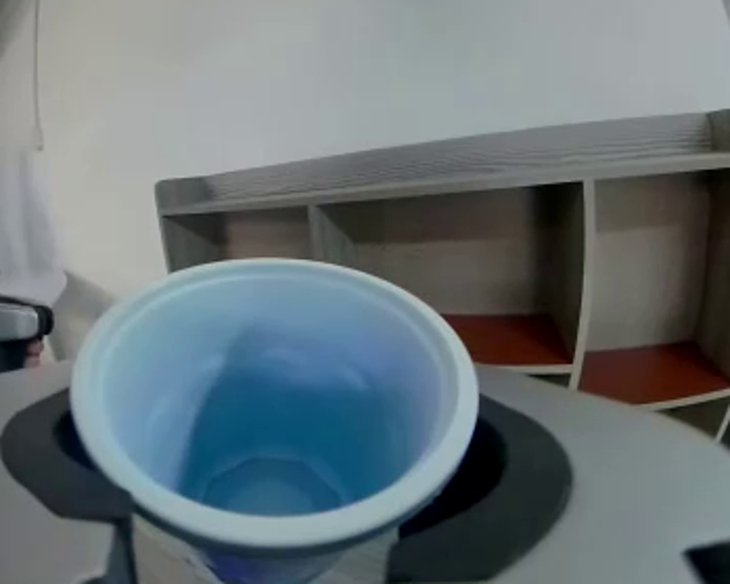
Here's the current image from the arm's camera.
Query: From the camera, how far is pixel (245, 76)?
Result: 45.5 cm
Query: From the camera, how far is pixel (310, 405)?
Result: 11.5 cm
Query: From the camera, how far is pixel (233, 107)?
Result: 48.6 cm
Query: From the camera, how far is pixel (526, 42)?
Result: 33.7 cm
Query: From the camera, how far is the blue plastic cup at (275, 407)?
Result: 11.5 cm
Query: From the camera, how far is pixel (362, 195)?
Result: 35.9 cm
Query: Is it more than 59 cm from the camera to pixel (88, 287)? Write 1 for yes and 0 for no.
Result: 1
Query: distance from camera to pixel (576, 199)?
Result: 32.0 cm
